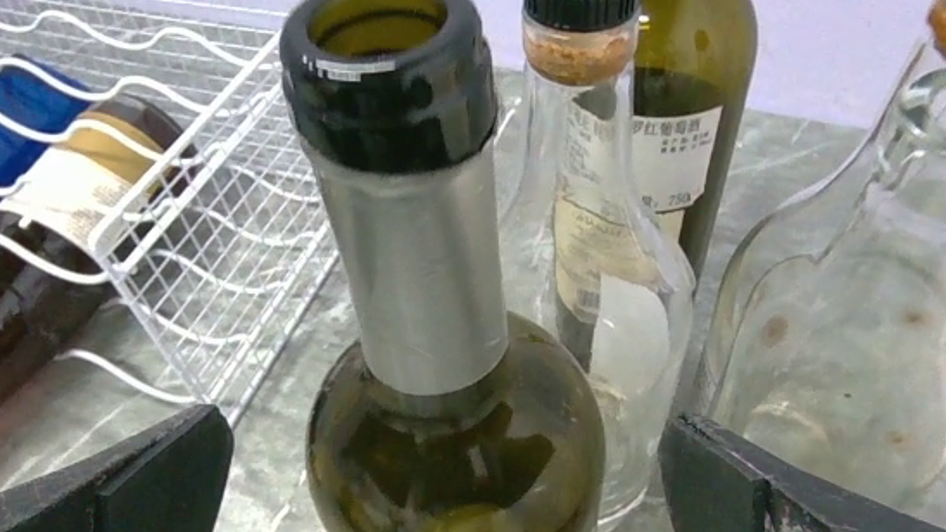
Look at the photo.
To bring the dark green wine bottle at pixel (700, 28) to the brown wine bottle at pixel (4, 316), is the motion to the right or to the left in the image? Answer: left
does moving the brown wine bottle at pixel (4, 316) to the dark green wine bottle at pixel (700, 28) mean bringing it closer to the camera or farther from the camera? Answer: closer
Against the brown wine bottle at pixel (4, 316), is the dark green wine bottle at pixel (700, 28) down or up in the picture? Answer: up
